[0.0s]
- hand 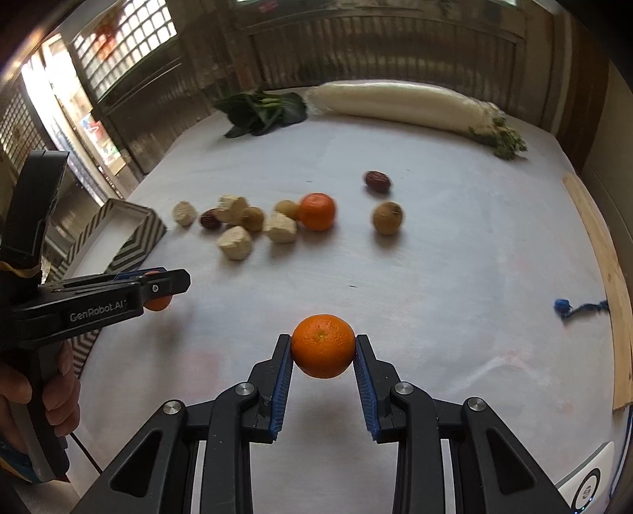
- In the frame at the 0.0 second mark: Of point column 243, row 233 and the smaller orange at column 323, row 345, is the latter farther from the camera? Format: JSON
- {"answer": false}
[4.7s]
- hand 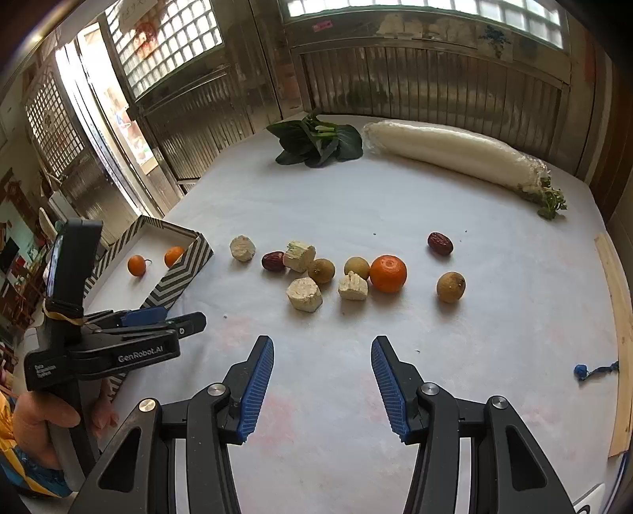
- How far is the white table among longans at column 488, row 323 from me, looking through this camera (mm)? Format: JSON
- {"answer_mm": 178}
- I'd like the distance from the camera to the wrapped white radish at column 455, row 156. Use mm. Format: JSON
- {"answer_mm": 281}
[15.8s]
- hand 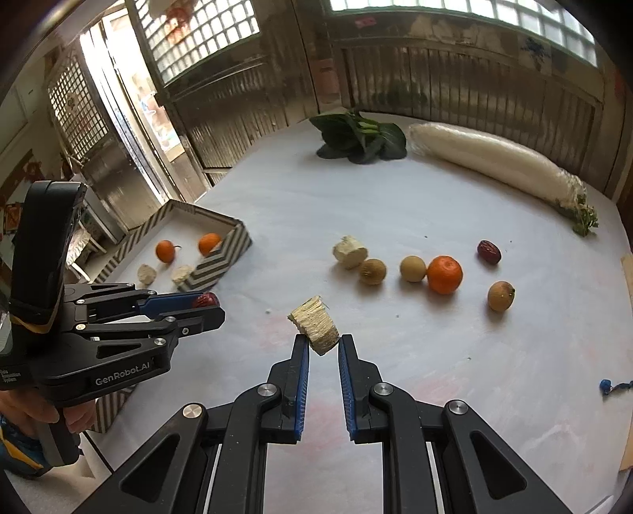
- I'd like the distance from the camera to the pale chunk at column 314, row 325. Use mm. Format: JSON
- {"answer_mm": 115}
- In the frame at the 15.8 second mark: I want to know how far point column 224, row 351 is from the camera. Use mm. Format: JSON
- {"answer_mm": 211}
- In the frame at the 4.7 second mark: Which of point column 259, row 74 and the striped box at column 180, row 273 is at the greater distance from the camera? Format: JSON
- {"answer": "point column 259, row 74"}
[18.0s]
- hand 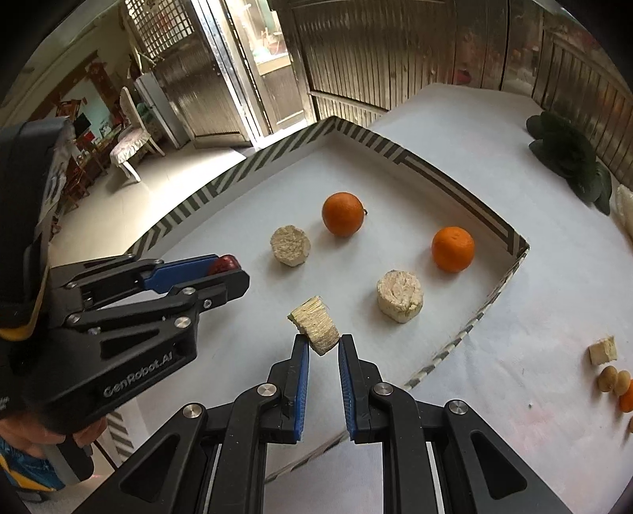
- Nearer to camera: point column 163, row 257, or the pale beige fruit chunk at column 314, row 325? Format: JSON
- {"answer": "pale beige fruit chunk at column 314, row 325"}
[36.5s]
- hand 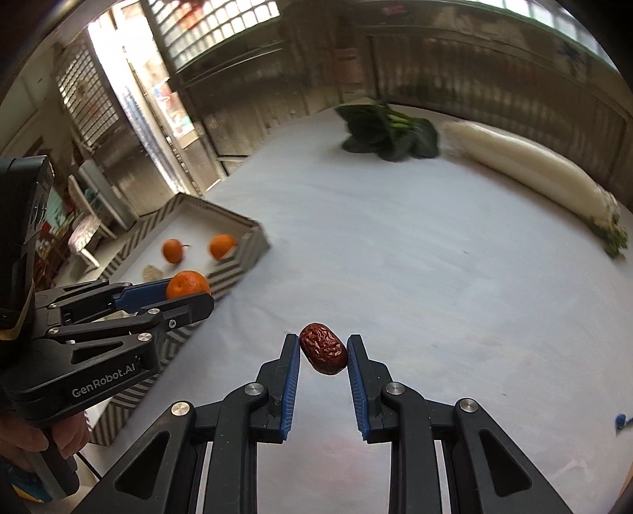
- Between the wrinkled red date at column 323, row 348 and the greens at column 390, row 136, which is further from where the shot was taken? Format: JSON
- {"answer": "greens"}
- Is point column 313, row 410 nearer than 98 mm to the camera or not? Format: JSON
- {"answer": false}
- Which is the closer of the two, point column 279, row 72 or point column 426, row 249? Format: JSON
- {"answer": "point column 426, row 249"}
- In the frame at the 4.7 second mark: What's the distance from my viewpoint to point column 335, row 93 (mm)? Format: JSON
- {"answer_mm": 464}
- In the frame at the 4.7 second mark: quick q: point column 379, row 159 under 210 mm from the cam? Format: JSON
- {"answer": false}
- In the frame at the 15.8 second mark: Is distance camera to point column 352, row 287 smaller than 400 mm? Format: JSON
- {"answer": true}
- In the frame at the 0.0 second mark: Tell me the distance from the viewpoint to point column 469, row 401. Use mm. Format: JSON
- {"answer_mm": 64}
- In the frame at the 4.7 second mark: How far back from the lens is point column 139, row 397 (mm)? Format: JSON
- {"answer_mm": 192}
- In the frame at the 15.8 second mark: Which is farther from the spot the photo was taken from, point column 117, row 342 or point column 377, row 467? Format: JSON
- {"answer": "point column 377, row 467"}
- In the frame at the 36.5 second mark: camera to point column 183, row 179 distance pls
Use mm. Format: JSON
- {"answer_mm": 1645}
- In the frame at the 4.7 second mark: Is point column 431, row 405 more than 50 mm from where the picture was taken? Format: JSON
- {"answer": true}
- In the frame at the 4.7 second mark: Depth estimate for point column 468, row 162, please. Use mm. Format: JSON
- {"answer_mm": 274}
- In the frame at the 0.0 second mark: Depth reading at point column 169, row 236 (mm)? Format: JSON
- {"answer_mm": 253}
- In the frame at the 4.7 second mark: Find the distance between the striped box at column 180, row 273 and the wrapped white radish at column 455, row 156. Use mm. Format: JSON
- {"answer_mm": 402}
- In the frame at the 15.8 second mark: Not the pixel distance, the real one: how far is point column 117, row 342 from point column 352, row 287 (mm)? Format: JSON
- {"answer_mm": 192}
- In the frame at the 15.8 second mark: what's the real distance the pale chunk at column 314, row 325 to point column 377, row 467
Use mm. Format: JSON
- {"answer_mm": 120}
